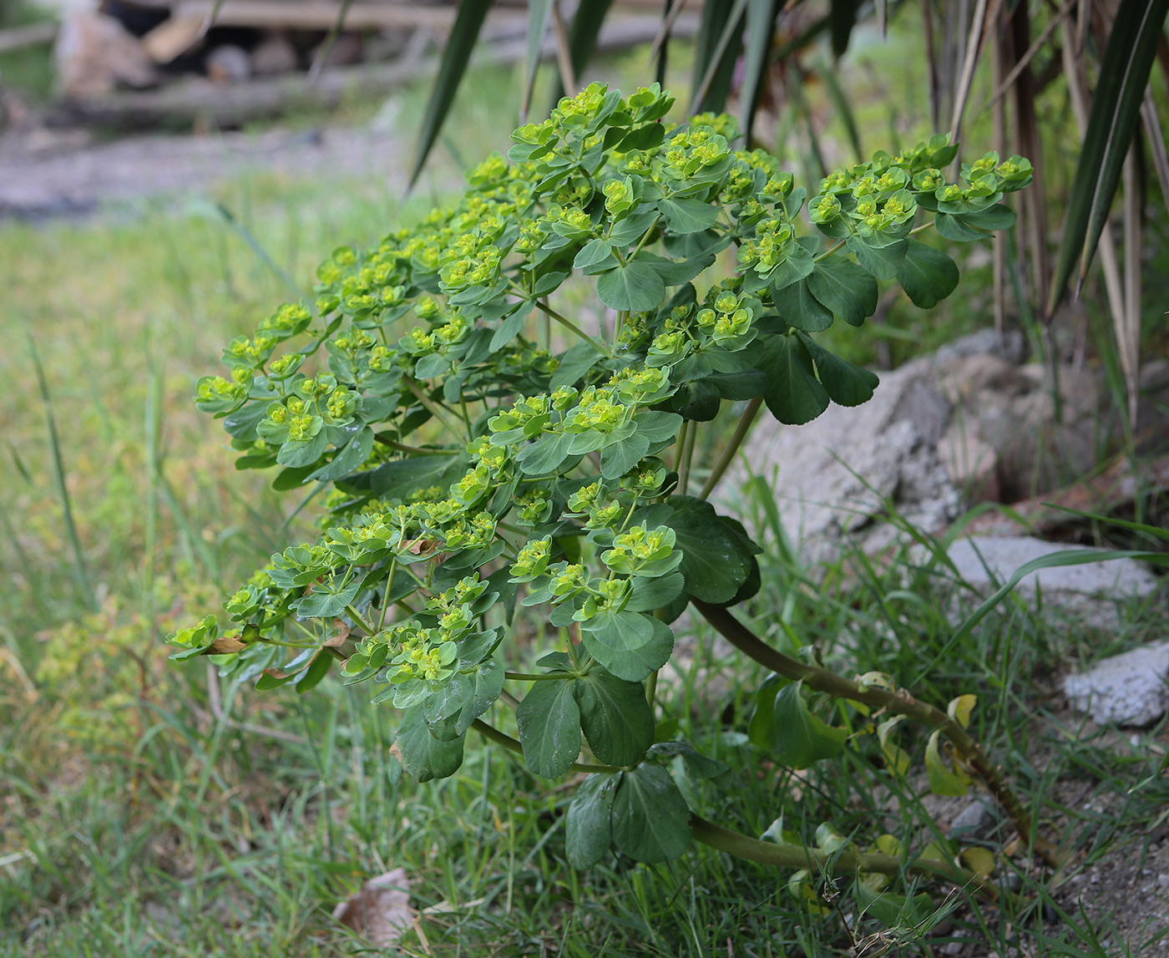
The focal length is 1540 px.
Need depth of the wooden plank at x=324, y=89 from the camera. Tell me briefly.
Close to 1.847 metres.
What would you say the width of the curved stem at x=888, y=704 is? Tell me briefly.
Looks like 0.006 metres.
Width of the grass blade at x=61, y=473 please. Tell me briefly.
Around 0.003 metres across.
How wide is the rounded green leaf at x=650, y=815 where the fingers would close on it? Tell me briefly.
Around 0.018 metres across.
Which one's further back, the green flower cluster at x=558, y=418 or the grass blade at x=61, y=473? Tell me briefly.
The grass blade lies farther out.
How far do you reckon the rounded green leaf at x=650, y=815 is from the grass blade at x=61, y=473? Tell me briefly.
My estimate is 0.265 metres.
